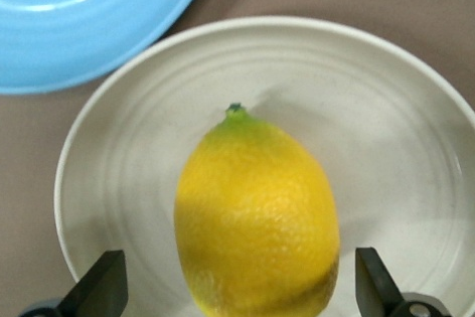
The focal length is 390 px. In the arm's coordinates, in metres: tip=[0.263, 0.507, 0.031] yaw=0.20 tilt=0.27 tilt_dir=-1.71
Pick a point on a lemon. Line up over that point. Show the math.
Lemon: pixel (257, 227)
Going straight down, the gripper lands at: (242, 254)
Error right in the image ≈ 0.009 m
Error up in the image ≈ 0.028 m
Image right, in the arm's axes = (cos(yaw), sin(yaw)) = (cos(0.20), sin(0.20)) = (0.980, 0.199)
Image up, in the arm's axes = (-sin(yaw), cos(yaw)) = (-0.199, 0.980)
Move = error right × image right + error up × image up = 0.009 × (0.980, 0.199) + 0.028 × (-0.199, 0.980) = (0.003, 0.029) m
New position = tip + move = (0.263, 0.507) + (0.003, 0.029) = (0.266, 0.536) m
Length of the move = √(0.003² + 0.029²) = 0.029 m
Lined up already (within 0.02 m)? 0.029 ≥ 0.02, so no
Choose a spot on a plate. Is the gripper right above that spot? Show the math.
Plate: pixel (427, 161)
Going straight down, the gripper lands at: (242, 254)
Error right in the image ≈ 0.079 m
Error up in the image ≈ 0.033 m
Image right, in the arm's axes = (cos(yaw), sin(yaw)) = (cos(0.20), sin(0.20)) = (0.980, 0.199)
Image up, in the arm's axes = (-sin(yaw), cos(yaw)) = (-0.199, 0.980)
Move = error right × image right + error up × image up = 0.079 × (0.980, 0.199) + 0.033 × (-0.199, 0.980) = (0.071, 0.048) m
New position = tip + move = (0.263, 0.507) + (0.071, 0.048) = (0.334, 0.555) m
Length of the move = √(0.071² + 0.048²) = 0.086 m
Lined up (within 0.02 m)? 0.086 ≥ 0.02, so no
